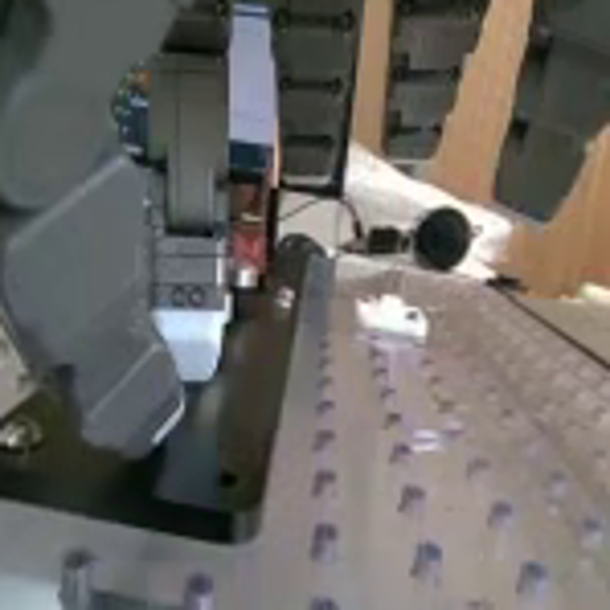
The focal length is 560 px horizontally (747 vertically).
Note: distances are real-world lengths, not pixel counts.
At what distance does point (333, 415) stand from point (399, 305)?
0.485 feet

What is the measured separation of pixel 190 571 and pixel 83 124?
0.238 feet

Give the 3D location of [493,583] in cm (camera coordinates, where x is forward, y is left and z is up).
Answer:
(12.6, -4.3, -4.8)

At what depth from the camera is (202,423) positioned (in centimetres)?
15.6

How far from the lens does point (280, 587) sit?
113 mm

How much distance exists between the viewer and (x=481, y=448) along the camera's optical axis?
193 millimetres

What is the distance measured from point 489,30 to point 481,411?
2.70 m

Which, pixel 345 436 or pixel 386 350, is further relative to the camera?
pixel 386 350

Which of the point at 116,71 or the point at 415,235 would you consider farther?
the point at 415,235

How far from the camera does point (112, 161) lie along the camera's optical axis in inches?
2.96

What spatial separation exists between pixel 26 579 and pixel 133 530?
2.4 cm

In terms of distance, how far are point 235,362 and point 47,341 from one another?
0.429 feet

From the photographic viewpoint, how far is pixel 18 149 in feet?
0.21

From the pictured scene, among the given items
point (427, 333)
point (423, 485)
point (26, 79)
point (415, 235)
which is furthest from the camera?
point (415, 235)

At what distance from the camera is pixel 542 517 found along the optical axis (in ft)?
0.51

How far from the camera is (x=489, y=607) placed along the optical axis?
4.66 inches

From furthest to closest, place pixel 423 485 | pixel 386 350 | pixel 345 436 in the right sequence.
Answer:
pixel 386 350 > pixel 345 436 > pixel 423 485

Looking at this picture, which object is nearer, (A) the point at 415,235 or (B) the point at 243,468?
(B) the point at 243,468

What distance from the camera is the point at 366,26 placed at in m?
2.81

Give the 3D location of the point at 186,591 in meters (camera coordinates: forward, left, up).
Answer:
(0.104, 0.023, -0.041)

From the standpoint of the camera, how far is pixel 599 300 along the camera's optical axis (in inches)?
102.11

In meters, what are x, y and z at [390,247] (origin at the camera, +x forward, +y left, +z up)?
(1.195, -0.180, 0.089)

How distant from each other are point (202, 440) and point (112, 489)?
0.102ft
